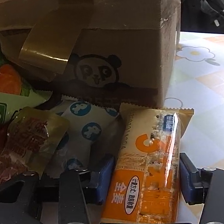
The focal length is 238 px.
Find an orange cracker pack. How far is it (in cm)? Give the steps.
Pixel: (147, 167)
Opposite edges: (116, 165), (178, 167)
Span in pixels = sqrt((178 - 116)**2 + (167 - 165)**2) = 62 px
Actual span ~ 3.2 cm
Depth = focal length * actual span / span in pixels = 238 * 3.2 / 62 = 12.3 cm
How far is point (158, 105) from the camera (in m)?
0.222
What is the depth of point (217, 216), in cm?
6.3
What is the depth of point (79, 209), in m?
0.067
